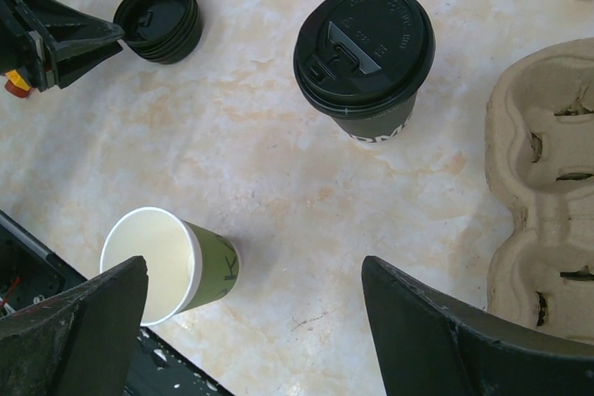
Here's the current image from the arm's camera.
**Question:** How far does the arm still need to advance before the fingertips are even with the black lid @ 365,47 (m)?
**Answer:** ~0.150 m.

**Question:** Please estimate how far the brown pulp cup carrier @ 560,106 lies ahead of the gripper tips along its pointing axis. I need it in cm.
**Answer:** ~13.8 cm.

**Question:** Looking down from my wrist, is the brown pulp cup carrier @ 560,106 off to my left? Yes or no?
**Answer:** No.

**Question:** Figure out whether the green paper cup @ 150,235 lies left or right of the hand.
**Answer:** Left.

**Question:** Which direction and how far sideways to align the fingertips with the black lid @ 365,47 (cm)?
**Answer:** 6.8 cm to the right.

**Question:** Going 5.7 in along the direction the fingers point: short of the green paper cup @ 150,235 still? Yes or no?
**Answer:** No.

